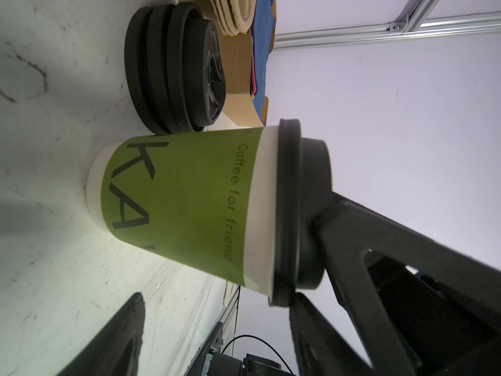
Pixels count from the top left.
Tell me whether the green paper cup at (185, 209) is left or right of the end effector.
Left
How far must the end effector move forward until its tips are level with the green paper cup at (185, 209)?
About 1.6 centimeters
